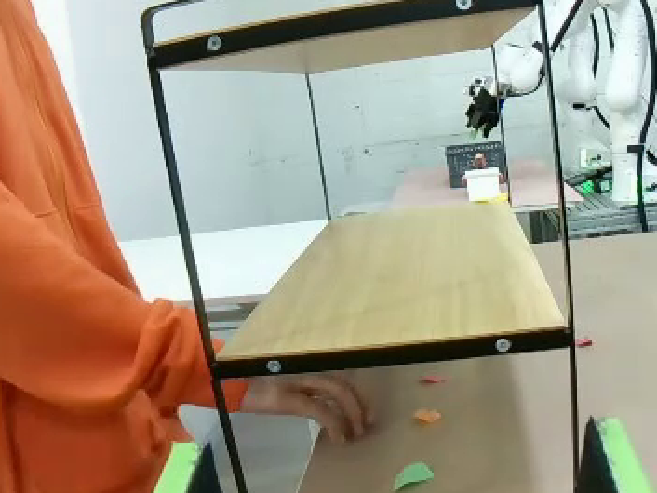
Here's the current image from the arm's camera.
Query: Along the viewing direction, how far away is the spot at pixel column 388, row 114?
Result: about 3.58 meters
Query: depth from camera for the spot at pixel column 585, row 129
Result: about 2.79 meters
Query: Estimate the distance that separates the spot at pixel column 293, row 82 and the spot at pixel column 388, row 114.
Result: about 0.55 meters
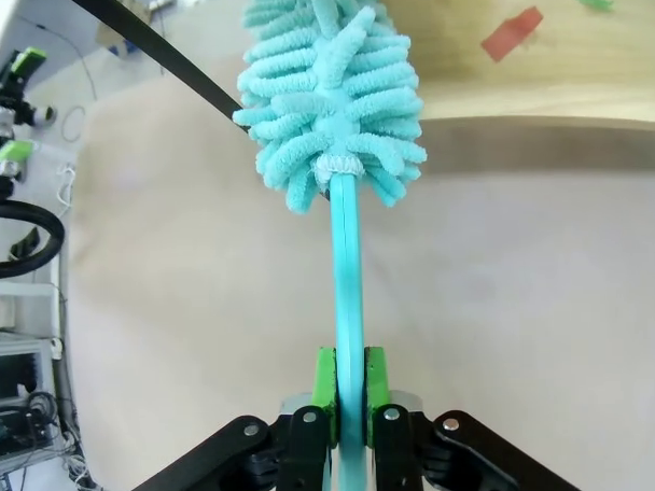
Query: Along the viewing direction, how far away is the spot at pixel column 600, row 143?
Result: about 0.30 meters
Query: depth from camera for the spot at pixel column 256, row 304
Result: about 0.41 meters
Query: Estimate the distance that separates the spot at pixel column 256, row 304 and the spot at pixel column 49, row 356.
Result: about 1.85 meters
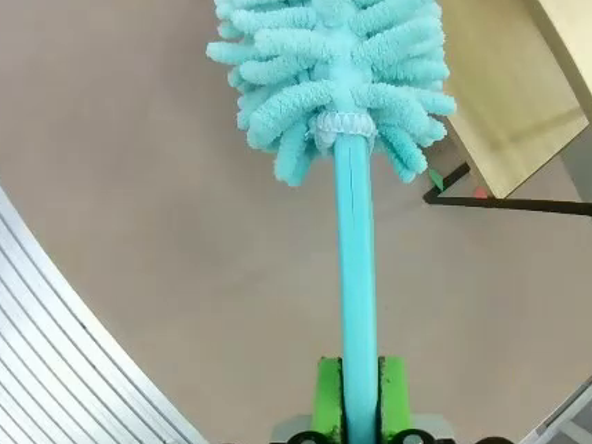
Query: Along the viewing direction, how far away is the spot at pixel column 130, row 122?
Result: about 0.54 meters
Query: depth from camera for the spot at pixel column 418, row 47
Result: about 0.13 meters
Query: Estimate the distance that separates the spot at pixel column 279, row 306 and the spot at pixel column 507, row 406.
Result: about 0.33 meters
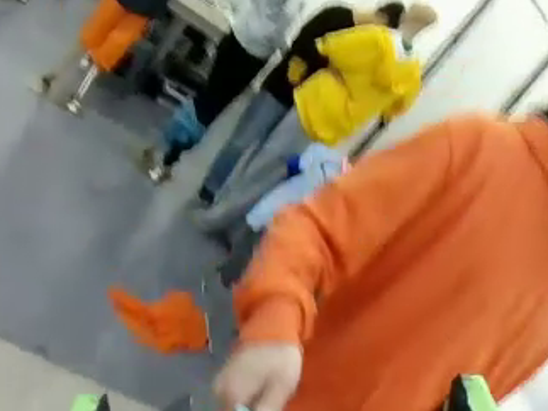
Query: Along the viewing direction, how far away is the spot at pixel column 211, row 332?
Result: about 2.33 meters
Query: depth from camera for the spot at pixel column 87, row 114
Result: about 3.48 meters
Query: Estimate the distance that separates the spot at pixel column 211, row 332 and the spot at pixel column 504, row 354.
Result: about 1.61 meters
